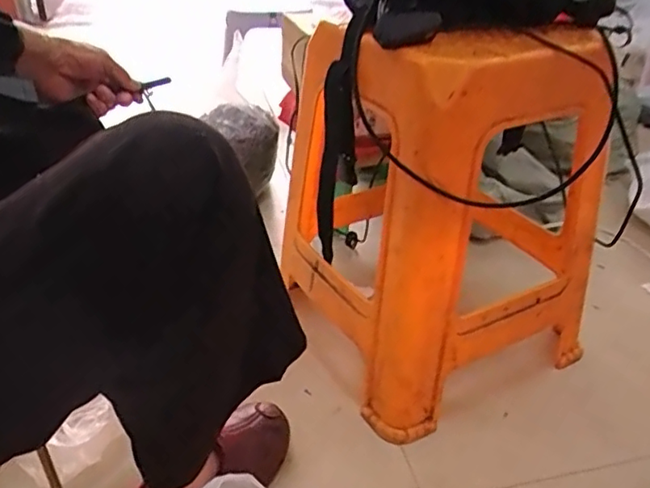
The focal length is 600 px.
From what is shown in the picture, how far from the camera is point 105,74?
63.2cm

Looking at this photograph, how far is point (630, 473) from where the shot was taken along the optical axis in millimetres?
735

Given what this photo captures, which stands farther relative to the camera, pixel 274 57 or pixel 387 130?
pixel 274 57

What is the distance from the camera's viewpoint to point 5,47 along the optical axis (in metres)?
0.54

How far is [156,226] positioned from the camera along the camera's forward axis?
39.7cm

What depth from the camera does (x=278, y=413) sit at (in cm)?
78.8

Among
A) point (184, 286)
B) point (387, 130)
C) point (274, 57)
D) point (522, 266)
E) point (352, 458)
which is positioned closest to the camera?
point (184, 286)

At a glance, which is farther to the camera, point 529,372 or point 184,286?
point 529,372

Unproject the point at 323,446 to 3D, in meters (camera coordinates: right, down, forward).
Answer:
(-0.002, 0.262, 0.770)

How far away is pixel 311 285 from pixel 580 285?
1.245ft

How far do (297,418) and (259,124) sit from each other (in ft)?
2.50

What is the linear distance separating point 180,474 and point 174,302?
194mm

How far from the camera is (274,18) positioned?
2.19 m

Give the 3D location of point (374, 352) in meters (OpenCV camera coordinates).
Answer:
(0.064, 0.140, 0.768)

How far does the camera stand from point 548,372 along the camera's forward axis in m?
0.89

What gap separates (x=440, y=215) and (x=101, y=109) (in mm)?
384

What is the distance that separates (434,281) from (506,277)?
2.104ft

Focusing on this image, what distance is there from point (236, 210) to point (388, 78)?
0.30 m

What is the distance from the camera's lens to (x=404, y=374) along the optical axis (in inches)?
29.33

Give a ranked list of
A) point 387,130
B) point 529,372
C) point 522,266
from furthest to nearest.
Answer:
1. point 522,266
2. point 529,372
3. point 387,130

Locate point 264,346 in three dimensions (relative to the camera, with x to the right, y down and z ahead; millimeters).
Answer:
(-56, 95, 553)

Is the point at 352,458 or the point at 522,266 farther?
the point at 522,266

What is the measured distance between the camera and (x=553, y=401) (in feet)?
2.77
